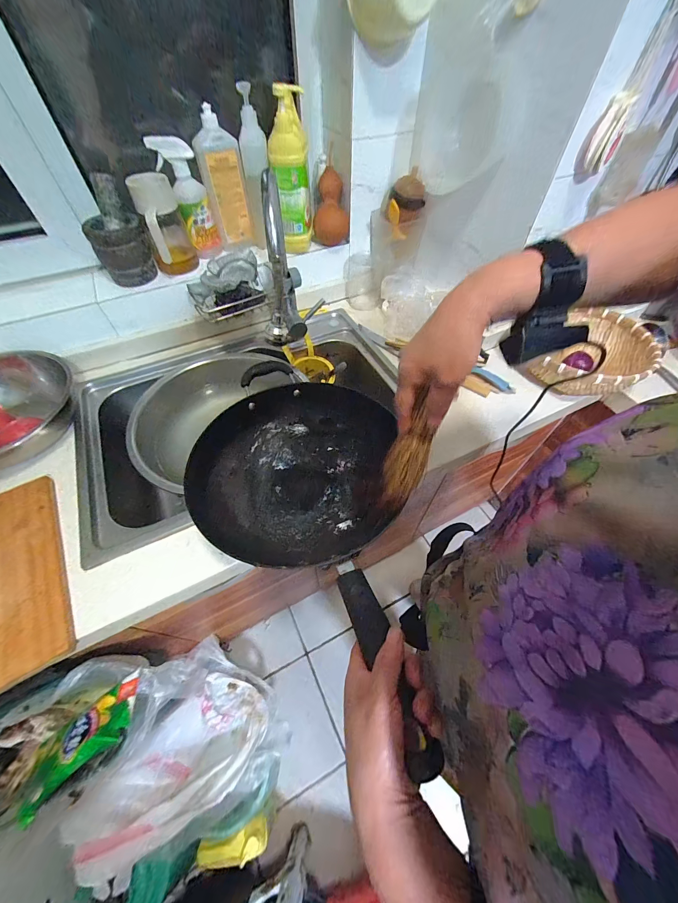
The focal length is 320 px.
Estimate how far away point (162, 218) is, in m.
0.635
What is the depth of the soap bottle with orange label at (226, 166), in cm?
71.6
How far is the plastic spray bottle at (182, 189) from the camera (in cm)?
69.9
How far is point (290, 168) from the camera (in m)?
0.648
